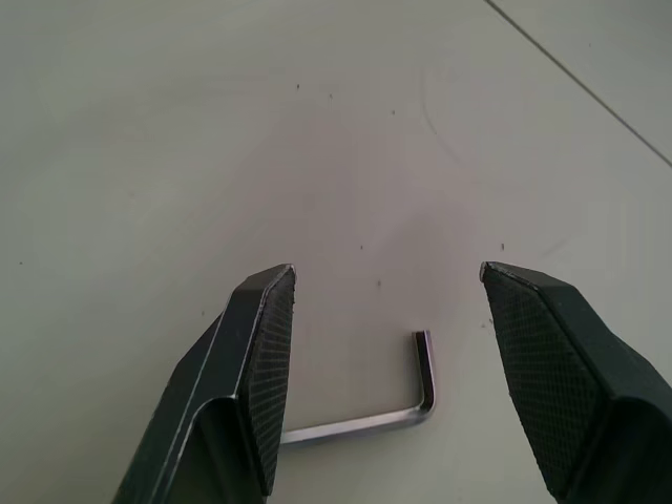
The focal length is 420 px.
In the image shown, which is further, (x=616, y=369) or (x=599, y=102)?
(x=599, y=102)

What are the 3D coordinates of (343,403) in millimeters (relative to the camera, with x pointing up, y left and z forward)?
(-40, -3, 109)

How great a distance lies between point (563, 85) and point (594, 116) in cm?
1.9

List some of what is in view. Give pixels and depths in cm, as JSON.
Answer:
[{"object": "loose hex key", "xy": [427, 386], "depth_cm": 11.4}]

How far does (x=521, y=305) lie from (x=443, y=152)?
85 millimetres

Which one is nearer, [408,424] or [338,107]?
[408,424]

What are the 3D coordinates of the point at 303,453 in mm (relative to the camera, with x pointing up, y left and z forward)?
(-50, 7, 101)

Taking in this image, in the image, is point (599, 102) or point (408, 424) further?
point (599, 102)

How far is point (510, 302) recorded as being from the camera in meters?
0.085

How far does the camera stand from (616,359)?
6.1 centimetres

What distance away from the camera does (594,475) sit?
6.2 cm

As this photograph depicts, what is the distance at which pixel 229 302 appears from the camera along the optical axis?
0.075m

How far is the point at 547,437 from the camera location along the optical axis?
2.79 inches

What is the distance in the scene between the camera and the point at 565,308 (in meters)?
0.070

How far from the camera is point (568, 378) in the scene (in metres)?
0.065

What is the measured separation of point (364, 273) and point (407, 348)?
25mm

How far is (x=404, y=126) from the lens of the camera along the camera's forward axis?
15.1 centimetres

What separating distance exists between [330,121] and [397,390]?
3.52 inches
